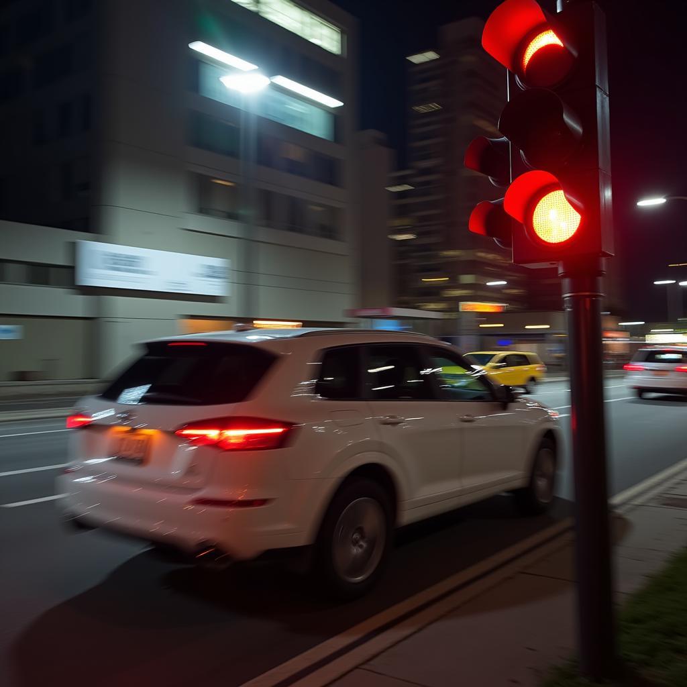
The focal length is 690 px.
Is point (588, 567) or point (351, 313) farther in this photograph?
point (351, 313)

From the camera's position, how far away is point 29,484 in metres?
7.98

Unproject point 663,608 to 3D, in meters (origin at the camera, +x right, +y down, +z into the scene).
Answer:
(1.80, 1.49, 3.89)

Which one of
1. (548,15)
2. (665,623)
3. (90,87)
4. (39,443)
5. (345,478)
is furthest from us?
(90,87)

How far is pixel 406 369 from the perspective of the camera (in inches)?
210

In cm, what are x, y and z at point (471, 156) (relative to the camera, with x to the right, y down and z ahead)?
(66, -97, 356)

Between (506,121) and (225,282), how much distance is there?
100ft

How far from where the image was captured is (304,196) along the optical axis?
37.7m

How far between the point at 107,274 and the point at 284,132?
13725 millimetres

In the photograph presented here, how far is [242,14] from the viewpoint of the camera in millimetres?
34312

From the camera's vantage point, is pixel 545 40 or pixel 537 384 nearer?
pixel 545 40

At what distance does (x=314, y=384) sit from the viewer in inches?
174

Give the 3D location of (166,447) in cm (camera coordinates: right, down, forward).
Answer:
(-106, 62, 412)

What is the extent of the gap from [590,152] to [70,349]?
1088 inches

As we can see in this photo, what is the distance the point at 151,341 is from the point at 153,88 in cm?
2797

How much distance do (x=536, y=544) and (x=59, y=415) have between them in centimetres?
1485

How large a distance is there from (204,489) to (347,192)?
37831 mm

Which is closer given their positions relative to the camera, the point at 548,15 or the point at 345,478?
the point at 548,15

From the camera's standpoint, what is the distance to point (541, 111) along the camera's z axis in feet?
9.77

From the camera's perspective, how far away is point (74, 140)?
29797 mm

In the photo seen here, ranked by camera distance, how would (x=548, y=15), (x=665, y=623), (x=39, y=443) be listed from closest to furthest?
(x=548, y=15)
(x=665, y=623)
(x=39, y=443)

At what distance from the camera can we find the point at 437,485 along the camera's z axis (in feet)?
17.3

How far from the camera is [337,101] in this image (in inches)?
1563
